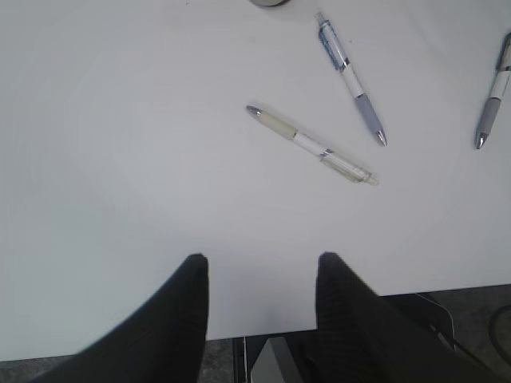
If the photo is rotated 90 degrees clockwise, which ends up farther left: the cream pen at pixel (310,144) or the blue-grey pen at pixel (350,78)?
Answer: The cream pen.
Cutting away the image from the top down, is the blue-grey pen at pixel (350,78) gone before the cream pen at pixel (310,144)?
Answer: Yes.
